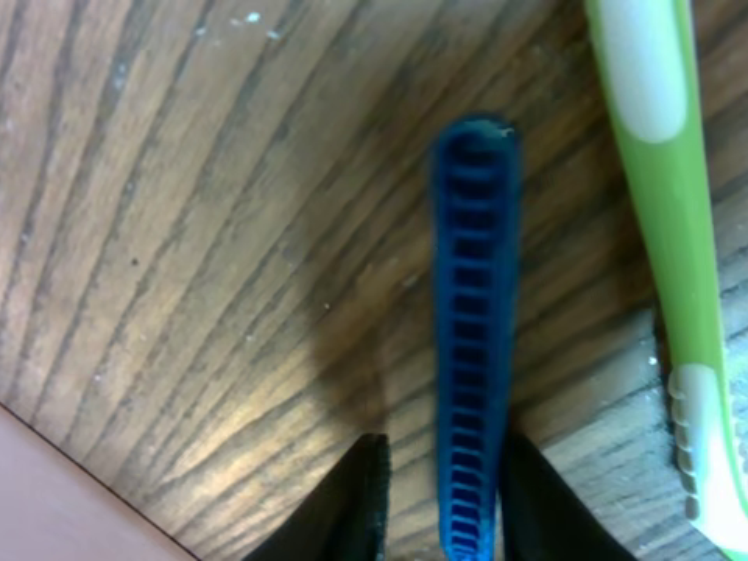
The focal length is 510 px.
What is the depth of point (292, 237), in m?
0.086
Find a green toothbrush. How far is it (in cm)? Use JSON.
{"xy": [675, 203], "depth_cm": 6.3}
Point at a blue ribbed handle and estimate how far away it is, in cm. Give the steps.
Location: (471, 312)
Opposite edges: (435, 338), (513, 338)
Apparent size = 513 - 435 = 78 px
Actual size ~ 1.2 cm
Distance = focal length * actual size / apparent size = 510 * 1.2 / 78 = 7.8 cm
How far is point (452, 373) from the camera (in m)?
0.078
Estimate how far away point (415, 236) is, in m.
0.081
